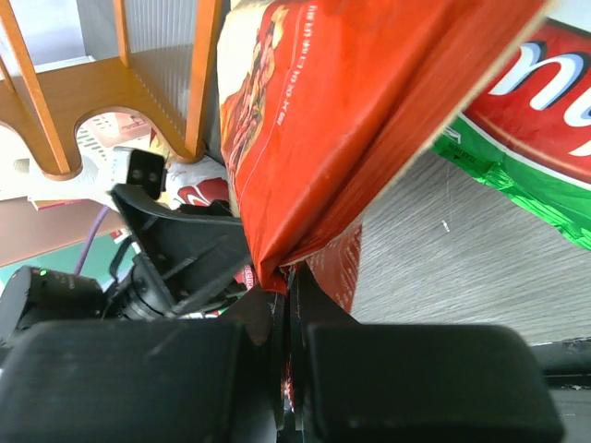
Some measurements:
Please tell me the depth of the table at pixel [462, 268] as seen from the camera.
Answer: 9.8 inches
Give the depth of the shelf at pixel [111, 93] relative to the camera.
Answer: 18.0 inches
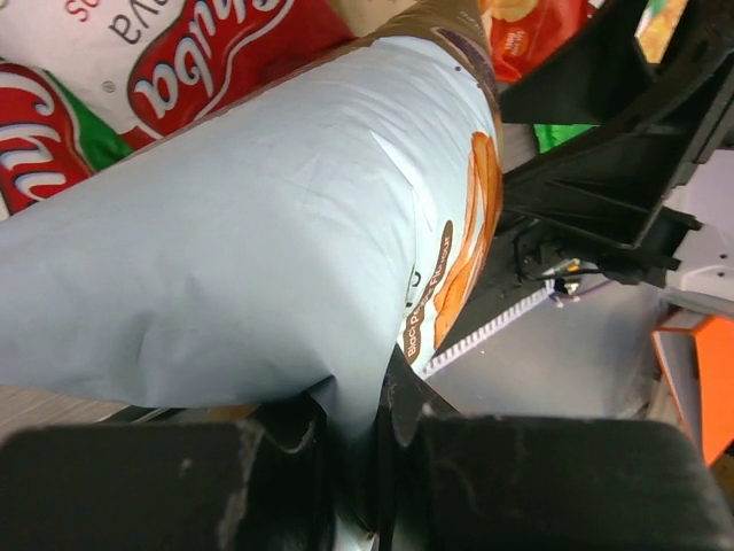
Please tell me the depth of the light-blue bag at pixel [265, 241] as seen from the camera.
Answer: 3.3 inches
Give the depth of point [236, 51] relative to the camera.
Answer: 11.3 inches
